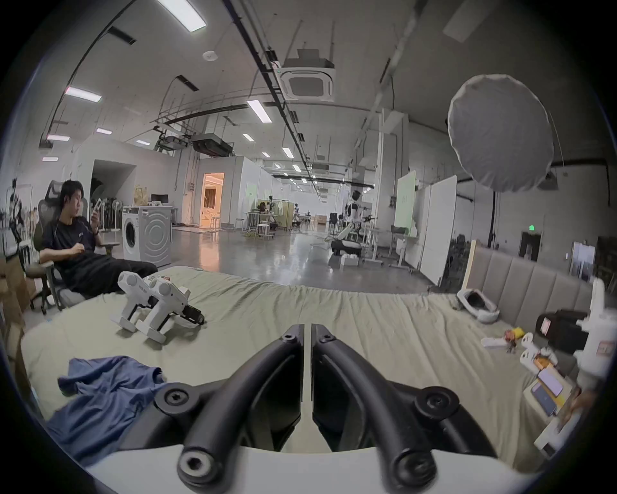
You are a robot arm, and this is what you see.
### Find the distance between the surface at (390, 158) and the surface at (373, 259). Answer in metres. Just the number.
3.73

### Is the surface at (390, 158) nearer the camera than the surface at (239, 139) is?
yes

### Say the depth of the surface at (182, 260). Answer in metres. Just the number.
2.69

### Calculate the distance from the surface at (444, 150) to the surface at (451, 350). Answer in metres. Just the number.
7.85

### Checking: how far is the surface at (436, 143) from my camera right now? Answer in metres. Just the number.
5.06

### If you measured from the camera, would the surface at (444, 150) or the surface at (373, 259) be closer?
surface at (373, 259)

